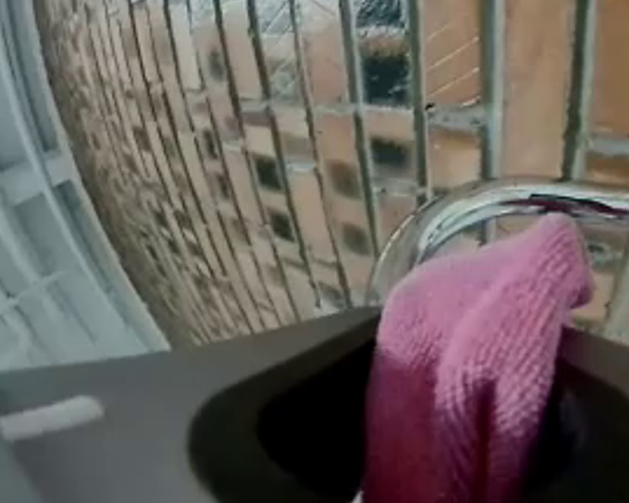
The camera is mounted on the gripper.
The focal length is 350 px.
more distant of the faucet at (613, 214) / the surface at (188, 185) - The surface at (188, 185).
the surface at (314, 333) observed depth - 7.8 centimeters.
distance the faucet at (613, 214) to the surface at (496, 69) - 12.4 centimeters.
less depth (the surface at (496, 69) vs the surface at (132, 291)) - The surface at (496, 69).
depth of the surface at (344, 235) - 39.8 centimeters.
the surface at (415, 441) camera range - 7.5 centimeters.
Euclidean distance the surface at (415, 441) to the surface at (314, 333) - 3.1 centimeters.
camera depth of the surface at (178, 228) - 73.6 centimeters.
